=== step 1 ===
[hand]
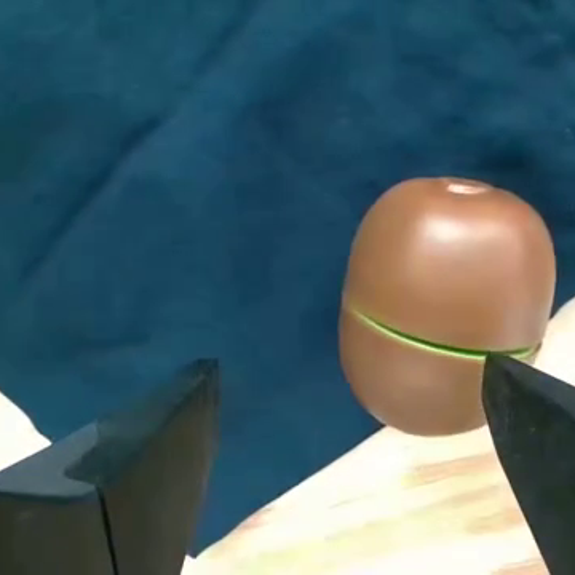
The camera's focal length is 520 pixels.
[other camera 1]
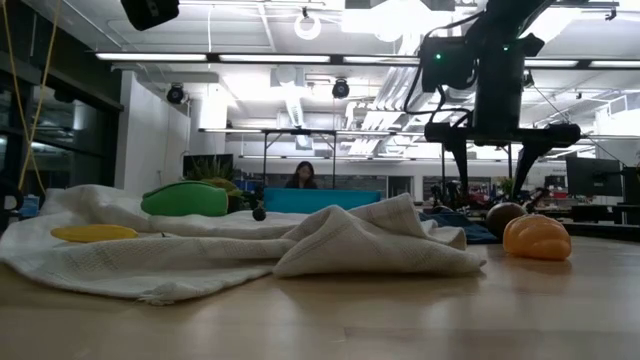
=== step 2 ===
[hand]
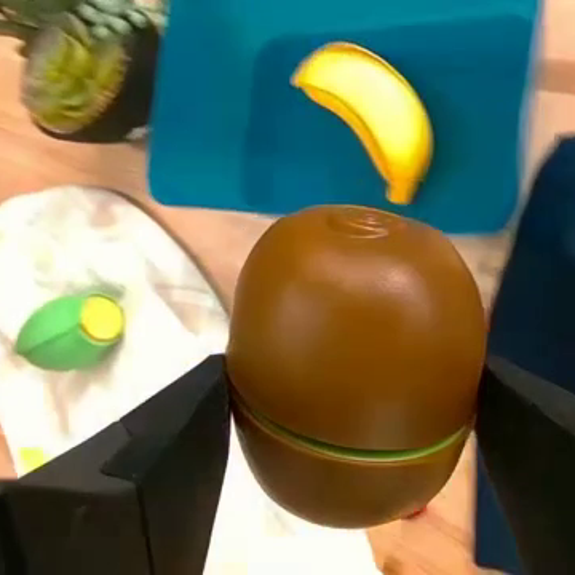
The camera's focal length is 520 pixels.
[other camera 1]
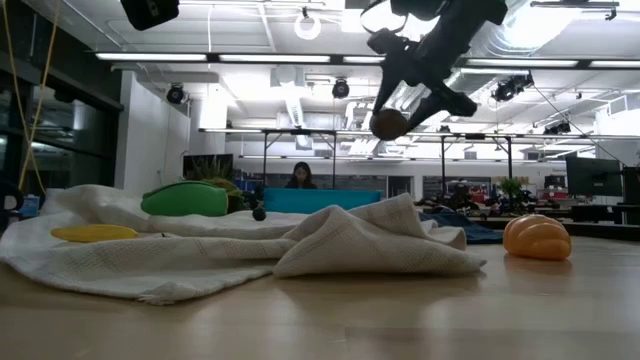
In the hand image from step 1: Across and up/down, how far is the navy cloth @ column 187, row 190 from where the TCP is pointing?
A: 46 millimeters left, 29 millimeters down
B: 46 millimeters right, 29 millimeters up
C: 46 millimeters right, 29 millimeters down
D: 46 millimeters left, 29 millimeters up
D: 46 millimeters left, 29 millimeters up
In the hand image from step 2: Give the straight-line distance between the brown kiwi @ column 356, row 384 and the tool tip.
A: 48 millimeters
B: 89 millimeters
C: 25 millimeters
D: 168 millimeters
C: 25 millimeters
